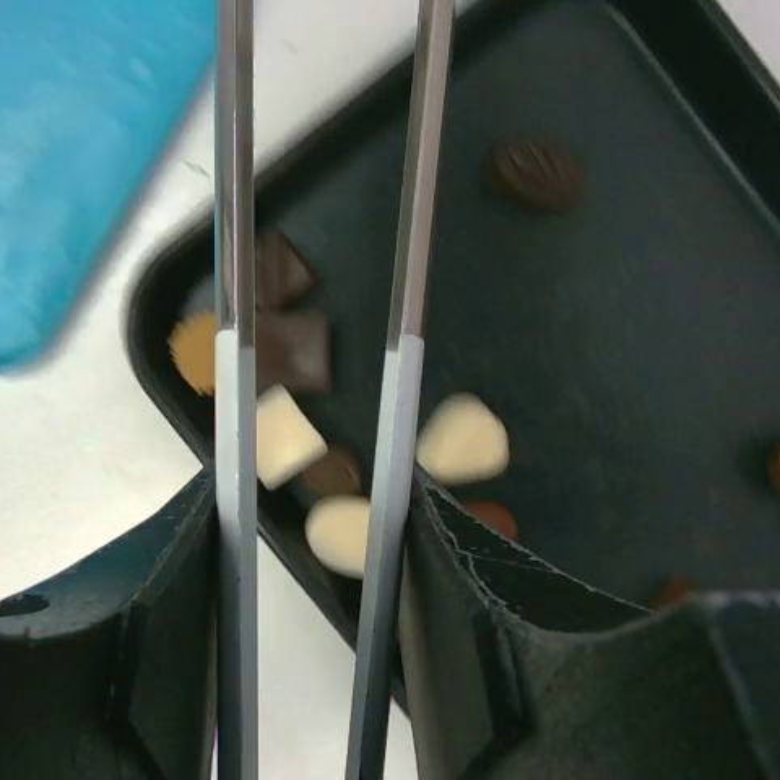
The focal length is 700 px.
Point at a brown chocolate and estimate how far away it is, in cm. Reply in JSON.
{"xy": [532, 166], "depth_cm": 25.3}
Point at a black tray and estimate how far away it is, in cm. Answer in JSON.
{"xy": [684, 324], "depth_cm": 26.9}
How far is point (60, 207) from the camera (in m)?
0.266
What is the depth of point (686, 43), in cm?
25.2
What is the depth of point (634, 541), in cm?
27.3
